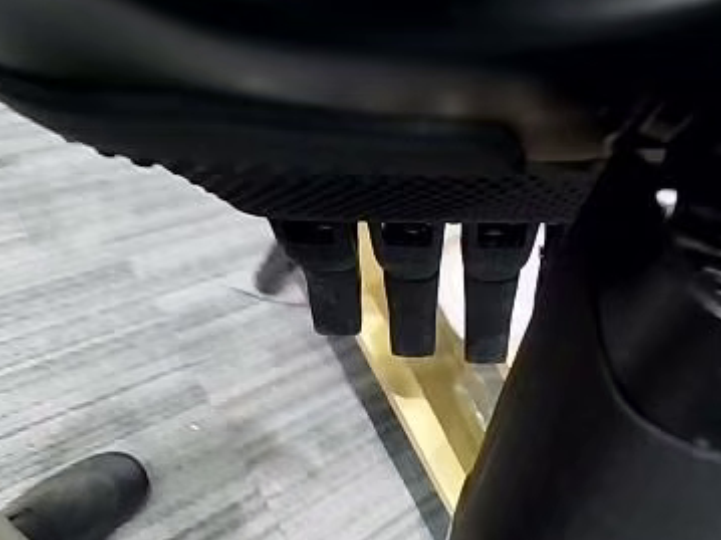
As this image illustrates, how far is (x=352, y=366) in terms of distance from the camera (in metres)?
0.692

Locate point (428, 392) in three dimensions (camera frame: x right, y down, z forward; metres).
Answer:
(0.072, 0.129, 0.630)

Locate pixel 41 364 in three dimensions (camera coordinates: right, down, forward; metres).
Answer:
(-0.284, 0.088, 0.602)

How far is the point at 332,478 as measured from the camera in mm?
645

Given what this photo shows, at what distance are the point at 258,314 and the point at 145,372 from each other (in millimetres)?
122

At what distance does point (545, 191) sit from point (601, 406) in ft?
0.105

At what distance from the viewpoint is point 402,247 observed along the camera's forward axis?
132mm

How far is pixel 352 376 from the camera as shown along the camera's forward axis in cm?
68.9

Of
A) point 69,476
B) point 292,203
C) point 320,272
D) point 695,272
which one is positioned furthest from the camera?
point 69,476

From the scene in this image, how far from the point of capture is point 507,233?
0.119 metres

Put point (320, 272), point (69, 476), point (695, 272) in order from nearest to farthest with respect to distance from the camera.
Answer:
point (695, 272)
point (320, 272)
point (69, 476)

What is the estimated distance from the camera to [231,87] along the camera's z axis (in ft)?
0.179

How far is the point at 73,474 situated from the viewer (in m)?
0.556

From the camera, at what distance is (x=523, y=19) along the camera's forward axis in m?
0.046

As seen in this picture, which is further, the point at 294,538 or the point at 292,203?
the point at 294,538

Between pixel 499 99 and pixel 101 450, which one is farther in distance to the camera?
pixel 101 450

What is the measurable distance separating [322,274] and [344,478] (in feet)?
1.808

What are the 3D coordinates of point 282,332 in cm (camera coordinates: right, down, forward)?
(-8.3, 6.9, 68.1)

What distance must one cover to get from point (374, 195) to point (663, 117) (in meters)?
0.040

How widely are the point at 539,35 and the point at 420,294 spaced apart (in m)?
0.120

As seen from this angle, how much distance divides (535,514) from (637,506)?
0.037ft

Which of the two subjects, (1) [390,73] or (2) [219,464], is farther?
(2) [219,464]

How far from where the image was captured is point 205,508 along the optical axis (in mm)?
600
